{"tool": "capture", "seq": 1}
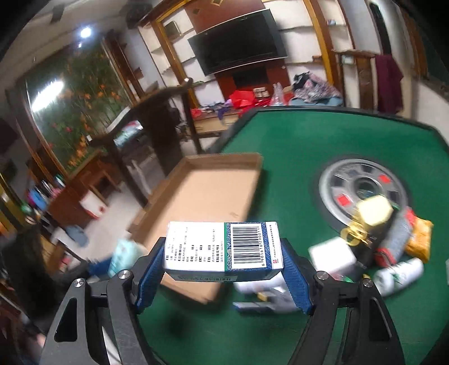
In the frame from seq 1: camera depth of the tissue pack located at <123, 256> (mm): 136
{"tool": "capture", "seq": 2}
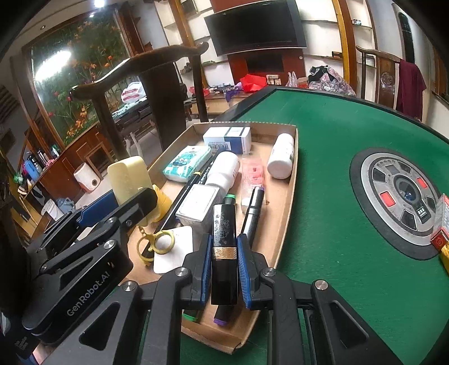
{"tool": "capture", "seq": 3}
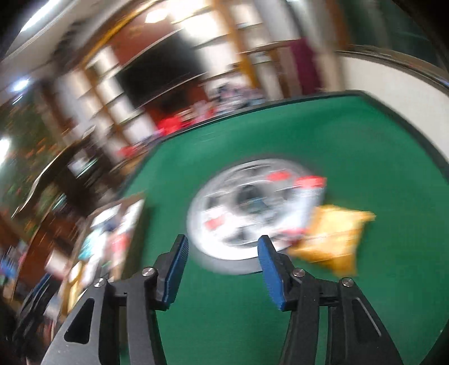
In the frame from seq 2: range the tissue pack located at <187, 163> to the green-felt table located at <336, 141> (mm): 277
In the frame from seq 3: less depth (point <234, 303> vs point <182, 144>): point <234, 303>
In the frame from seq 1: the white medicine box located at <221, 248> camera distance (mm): 101
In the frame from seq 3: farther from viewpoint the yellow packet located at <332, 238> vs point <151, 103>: point <151, 103>
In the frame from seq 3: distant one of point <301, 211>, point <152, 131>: point <152, 131>
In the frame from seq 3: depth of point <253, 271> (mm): 181
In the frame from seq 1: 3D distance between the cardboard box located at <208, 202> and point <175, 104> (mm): 3039
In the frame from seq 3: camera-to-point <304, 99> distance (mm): 466
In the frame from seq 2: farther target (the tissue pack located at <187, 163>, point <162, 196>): tissue pack located at <187, 163>
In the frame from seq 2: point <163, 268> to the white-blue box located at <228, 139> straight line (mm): 210
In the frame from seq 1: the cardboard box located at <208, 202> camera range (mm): 355
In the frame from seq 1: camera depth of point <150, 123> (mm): 454
